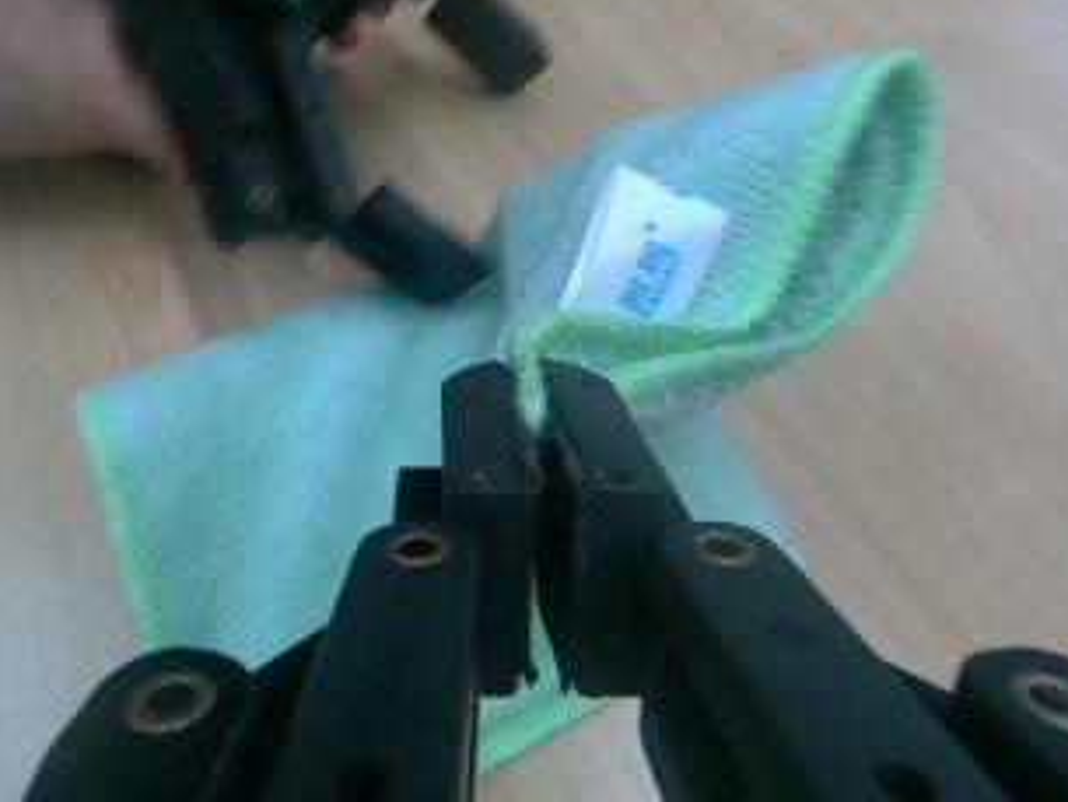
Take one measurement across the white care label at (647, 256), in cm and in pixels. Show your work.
Real span ≈ 2.2 cm
Edge pixels: (589, 235), (701, 276)
Span in pixels = √((701 - 589)² + (276 - 235)²) = 119 px
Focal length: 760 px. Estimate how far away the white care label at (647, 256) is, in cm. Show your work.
Distance from the camera = focal length × real span / span in pixels = 760 × 2.2 / 119 = 14.1 cm
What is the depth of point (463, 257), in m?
0.202
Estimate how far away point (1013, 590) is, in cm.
16.8
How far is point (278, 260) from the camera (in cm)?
23.7
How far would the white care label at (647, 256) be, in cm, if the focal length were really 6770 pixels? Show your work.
Distance from the camera = focal length × real span / span in pixels = 6770 × 2.2 / 119 = 125.2 cm
